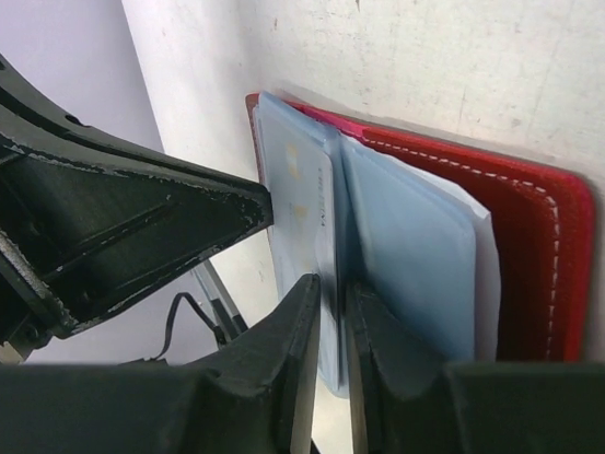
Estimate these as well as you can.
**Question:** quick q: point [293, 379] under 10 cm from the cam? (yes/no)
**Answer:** yes

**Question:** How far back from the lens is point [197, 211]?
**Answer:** 17.9 cm

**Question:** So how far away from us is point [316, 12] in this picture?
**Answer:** 12.6 cm

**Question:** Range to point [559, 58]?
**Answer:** 6.4 cm

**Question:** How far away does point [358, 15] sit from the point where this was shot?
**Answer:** 10.8 cm

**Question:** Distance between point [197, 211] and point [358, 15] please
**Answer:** 9.7 cm

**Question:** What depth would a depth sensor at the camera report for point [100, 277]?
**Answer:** 18.0 cm

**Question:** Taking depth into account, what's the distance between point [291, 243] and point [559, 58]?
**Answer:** 12.1 cm

